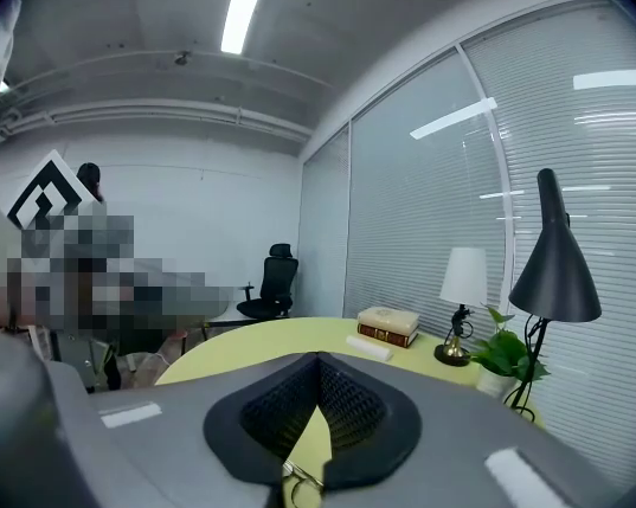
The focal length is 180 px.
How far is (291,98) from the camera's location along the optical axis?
236.0 cm

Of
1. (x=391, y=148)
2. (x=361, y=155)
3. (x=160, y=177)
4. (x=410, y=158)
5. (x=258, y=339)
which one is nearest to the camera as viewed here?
(x=258, y=339)

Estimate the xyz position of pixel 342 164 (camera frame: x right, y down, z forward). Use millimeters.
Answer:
(236, -862, 1601)

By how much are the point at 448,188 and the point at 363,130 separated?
3.231 feet

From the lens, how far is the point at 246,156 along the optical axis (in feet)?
7.50

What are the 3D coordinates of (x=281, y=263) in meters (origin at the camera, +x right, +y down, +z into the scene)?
(-0.462, 0.119, 2.214)

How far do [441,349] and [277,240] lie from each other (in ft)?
7.34

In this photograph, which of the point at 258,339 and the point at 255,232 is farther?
the point at 255,232

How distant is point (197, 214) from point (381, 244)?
2190 millimetres

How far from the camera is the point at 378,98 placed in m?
1.17

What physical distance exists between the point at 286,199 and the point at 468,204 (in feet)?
7.33

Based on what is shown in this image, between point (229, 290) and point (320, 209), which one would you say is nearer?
point (320, 209)

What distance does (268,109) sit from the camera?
2212 mm

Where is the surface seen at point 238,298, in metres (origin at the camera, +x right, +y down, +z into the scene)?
(-1.059, 0.596, 2.224)

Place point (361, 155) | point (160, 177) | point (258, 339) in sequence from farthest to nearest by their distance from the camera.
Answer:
point (160, 177) > point (361, 155) > point (258, 339)

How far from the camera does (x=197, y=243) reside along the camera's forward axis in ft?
6.60

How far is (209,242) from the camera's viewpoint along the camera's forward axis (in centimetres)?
207.5

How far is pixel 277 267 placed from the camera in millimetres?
2222

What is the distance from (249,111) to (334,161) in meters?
1.23

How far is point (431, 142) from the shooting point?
0.82 m

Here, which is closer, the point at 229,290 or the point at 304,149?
the point at 229,290

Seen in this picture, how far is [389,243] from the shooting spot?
1103 mm

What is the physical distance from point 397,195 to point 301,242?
1.52 metres
